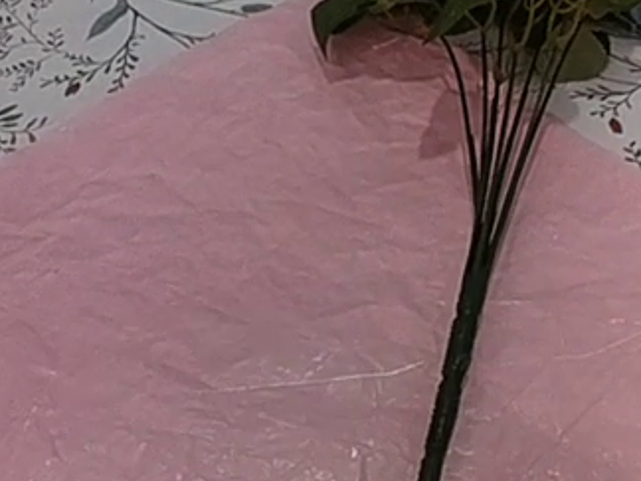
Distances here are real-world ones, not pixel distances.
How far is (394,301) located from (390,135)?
0.280 feet

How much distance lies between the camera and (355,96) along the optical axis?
12.31 inches

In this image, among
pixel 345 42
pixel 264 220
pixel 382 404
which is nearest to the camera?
pixel 382 404

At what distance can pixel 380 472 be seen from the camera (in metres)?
0.21

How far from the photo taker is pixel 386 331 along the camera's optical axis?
9.45 inches

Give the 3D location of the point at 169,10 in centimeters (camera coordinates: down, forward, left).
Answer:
(-13.1, 36.9, 8.9)

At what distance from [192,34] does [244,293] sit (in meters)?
0.17

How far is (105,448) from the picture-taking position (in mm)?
219

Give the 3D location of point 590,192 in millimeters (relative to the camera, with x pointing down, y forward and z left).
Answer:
(-20, 269, -114)

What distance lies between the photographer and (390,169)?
0.28m

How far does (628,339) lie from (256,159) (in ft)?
0.56

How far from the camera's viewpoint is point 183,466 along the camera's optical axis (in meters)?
0.21

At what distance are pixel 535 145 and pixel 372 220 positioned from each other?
0.08 metres

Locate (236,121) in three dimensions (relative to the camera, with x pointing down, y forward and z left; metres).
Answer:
(-0.055, 0.309, 0.039)

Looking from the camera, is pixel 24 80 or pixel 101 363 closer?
pixel 101 363

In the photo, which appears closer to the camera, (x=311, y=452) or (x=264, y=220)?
(x=311, y=452)

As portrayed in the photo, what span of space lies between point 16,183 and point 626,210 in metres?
0.28

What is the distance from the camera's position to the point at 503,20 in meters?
0.30

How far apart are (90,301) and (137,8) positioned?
0.20 m

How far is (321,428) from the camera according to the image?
0.22 metres

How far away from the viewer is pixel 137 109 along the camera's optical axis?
320 mm

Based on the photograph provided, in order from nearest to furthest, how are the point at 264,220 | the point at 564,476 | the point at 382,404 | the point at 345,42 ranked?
the point at 564,476, the point at 382,404, the point at 264,220, the point at 345,42

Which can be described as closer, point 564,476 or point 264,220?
point 564,476
